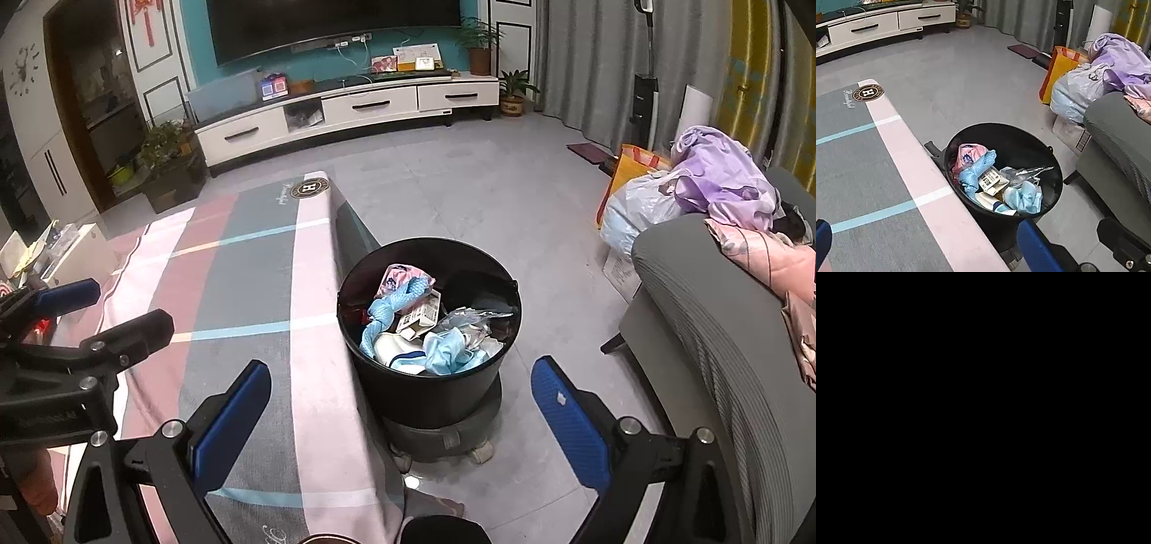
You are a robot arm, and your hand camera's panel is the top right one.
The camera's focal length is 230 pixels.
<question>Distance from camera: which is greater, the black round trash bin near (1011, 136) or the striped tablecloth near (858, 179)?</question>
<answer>The black round trash bin.</answer>
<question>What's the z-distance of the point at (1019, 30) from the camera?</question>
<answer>~227.2 centimeters.</answer>
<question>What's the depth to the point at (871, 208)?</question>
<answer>~29.9 centimeters.</answer>
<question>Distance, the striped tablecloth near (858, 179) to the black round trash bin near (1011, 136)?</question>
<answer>~31.9 centimeters.</answer>
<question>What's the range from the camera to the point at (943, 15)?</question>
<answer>~197.4 centimeters.</answer>
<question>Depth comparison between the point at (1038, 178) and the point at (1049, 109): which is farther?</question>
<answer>The point at (1049, 109).</answer>
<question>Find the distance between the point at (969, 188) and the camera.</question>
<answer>~39.1 centimeters.</answer>
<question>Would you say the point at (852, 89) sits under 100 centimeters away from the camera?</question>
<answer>Yes.</answer>
